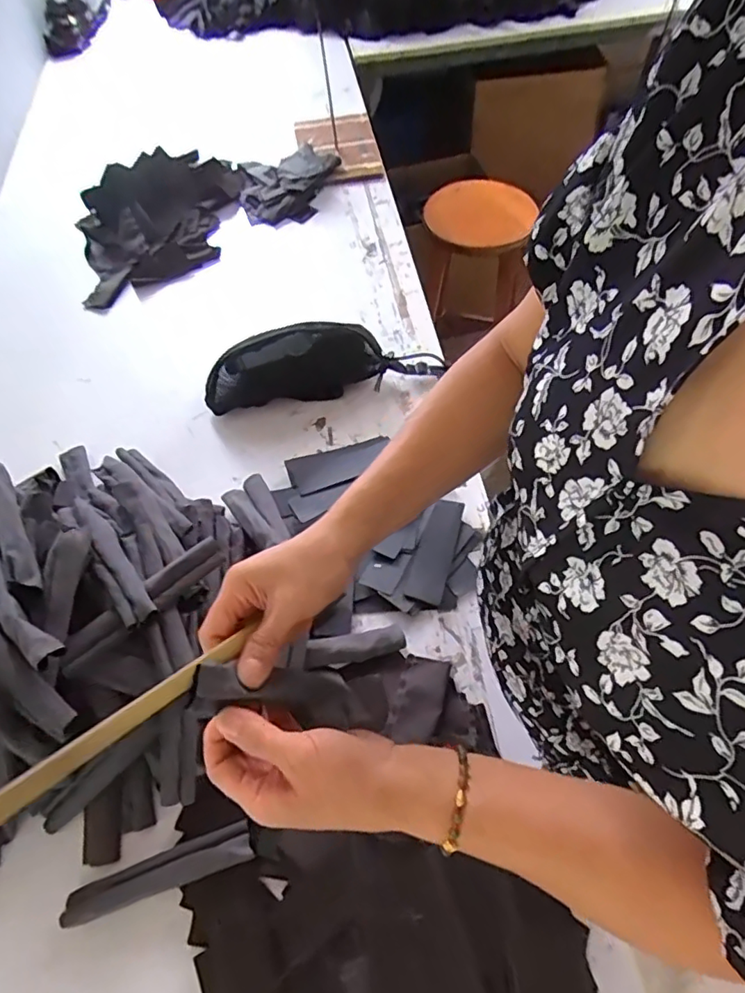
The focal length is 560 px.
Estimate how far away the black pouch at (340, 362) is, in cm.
85.9
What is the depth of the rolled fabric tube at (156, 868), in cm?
53.9
